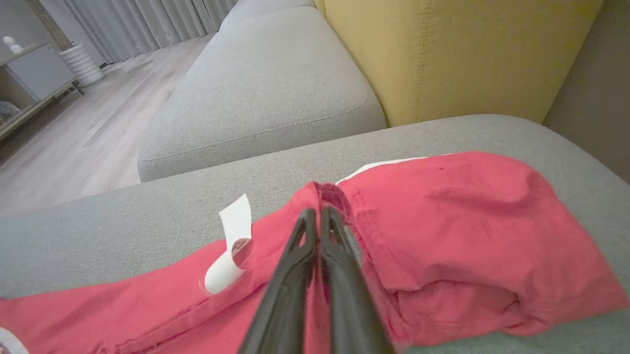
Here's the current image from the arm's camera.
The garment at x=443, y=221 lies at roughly 6.9 in from the camera.
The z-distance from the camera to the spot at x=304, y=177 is 11.7 in.
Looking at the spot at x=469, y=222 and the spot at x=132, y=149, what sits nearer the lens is the spot at x=469, y=222.
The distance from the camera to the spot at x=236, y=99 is 21.1 in.
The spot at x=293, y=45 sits 28.0 in from the camera.
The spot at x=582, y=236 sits 6.4 in from the camera.
